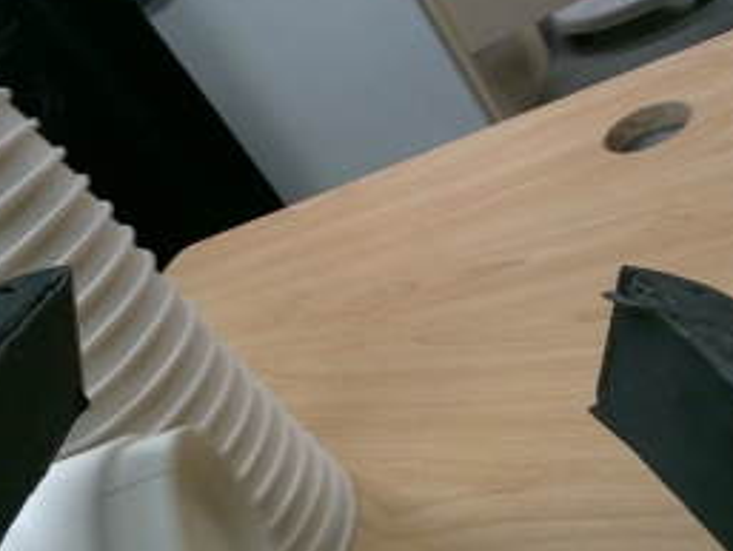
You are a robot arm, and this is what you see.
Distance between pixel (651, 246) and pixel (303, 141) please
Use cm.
170
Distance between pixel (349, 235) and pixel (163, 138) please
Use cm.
114
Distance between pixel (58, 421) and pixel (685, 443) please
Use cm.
8
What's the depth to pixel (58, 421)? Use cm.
8
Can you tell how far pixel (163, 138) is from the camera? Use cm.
150
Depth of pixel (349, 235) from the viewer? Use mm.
522
